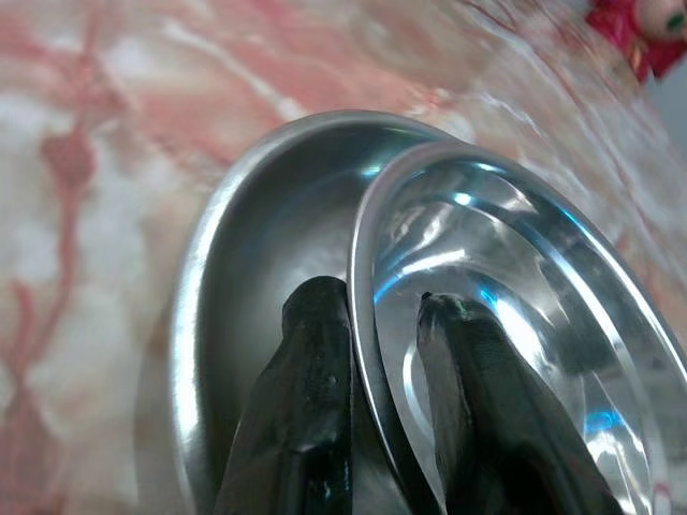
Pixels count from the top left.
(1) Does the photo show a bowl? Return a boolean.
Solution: true
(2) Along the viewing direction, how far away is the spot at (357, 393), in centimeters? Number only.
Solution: 7.9
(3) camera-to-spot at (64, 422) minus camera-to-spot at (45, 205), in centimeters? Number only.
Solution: -2.3
